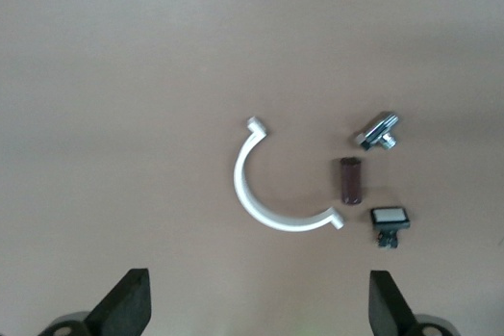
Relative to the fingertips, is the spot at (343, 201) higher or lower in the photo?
The spot at (343, 201) is higher in the photo.
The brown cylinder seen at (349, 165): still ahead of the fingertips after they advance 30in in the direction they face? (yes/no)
No.
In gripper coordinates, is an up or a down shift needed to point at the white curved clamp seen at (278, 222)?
It's down in the gripper's frame.
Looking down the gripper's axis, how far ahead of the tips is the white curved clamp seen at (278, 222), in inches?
14.6in more.
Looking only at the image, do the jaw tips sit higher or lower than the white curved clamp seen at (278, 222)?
In the image, the jaw tips appear lower than the white curved clamp seen at (278, 222).
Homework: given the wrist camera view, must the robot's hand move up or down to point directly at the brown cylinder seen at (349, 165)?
Shift up.
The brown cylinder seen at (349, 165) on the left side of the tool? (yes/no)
No.
